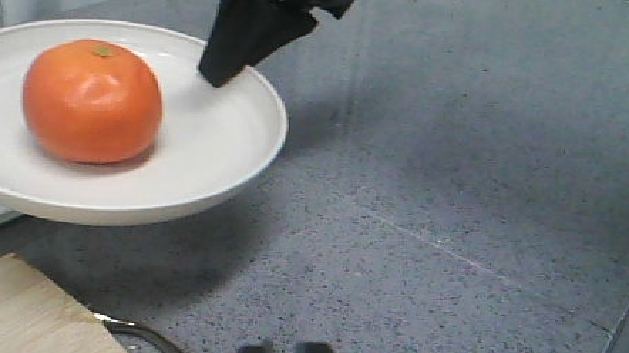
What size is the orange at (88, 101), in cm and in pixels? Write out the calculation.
Actual span ≈ 7.5 cm
Endpoints: (22, 101), (161, 101)
Span in pixels = 161 − 22 = 139 px
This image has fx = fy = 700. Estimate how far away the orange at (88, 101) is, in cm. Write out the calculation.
Depth = focal length × actual span / span in pixels = 700 × 7.5 / 139 = 37.8 cm
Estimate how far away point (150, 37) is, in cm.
47.3
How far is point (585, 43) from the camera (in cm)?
81.7
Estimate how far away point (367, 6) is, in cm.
86.8
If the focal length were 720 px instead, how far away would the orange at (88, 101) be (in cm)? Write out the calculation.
Depth = focal length × actual span / span in pixels = 720 × 7.5 / 139 = 38.8 cm
